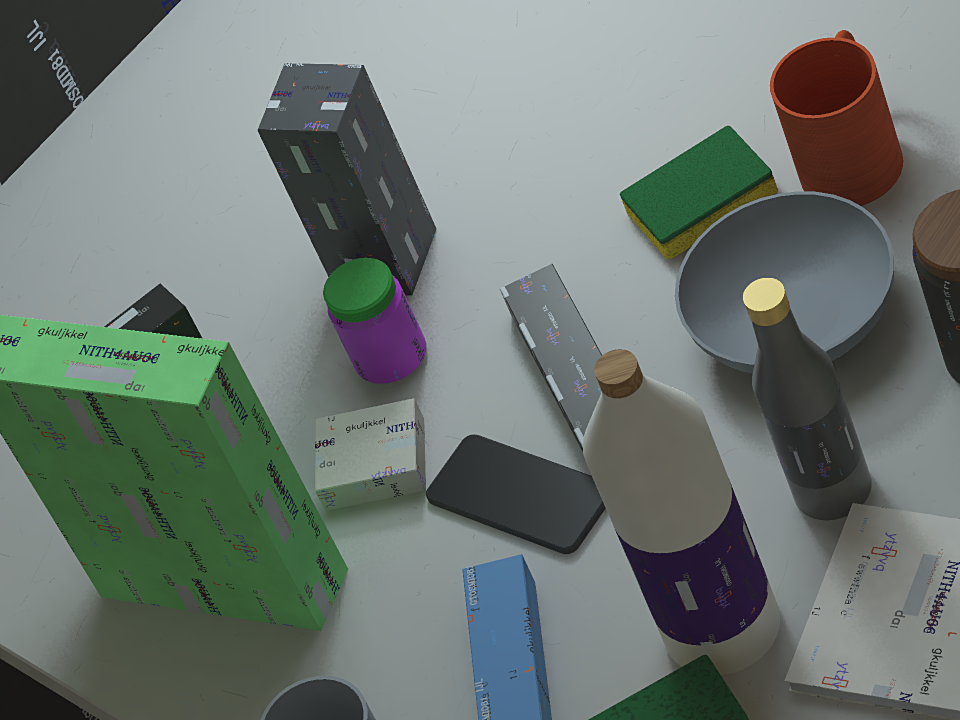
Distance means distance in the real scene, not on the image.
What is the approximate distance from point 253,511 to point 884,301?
50.7cm

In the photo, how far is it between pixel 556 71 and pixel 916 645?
70.4 cm

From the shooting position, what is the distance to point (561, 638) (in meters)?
2.861

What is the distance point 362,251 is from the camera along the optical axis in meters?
3.088

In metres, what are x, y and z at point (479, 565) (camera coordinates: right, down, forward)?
(0.000, 0.154, 2.875)

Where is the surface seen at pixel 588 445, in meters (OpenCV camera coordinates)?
(0.075, 0.059, 2.649)

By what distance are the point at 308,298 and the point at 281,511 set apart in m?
0.342

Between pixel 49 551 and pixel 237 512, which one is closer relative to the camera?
pixel 237 512

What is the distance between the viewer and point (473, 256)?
3.128 m

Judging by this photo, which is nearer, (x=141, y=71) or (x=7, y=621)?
(x=7, y=621)

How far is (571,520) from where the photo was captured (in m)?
2.917

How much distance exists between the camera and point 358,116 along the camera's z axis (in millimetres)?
3005

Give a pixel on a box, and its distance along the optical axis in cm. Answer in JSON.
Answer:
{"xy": [165, 472], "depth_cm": 281.3}

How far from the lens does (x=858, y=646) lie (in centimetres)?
276.3

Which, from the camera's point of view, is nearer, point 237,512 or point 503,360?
point 237,512

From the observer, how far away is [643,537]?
2676 millimetres

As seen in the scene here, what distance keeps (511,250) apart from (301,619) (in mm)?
382

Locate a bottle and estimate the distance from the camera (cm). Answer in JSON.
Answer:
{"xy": [804, 409], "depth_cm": 275.9}

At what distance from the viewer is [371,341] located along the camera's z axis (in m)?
3.020
